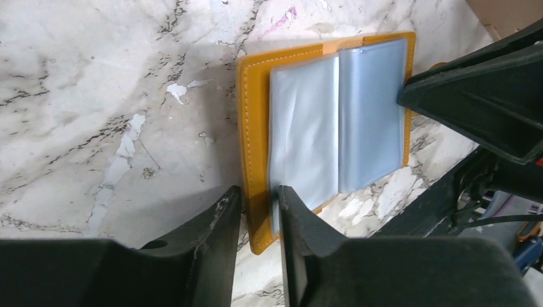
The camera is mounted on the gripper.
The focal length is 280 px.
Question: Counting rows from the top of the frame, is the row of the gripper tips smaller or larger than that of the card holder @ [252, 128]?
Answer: larger

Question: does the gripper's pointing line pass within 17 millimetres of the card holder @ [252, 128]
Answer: no

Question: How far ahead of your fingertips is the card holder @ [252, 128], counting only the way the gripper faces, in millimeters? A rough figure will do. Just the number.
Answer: 10

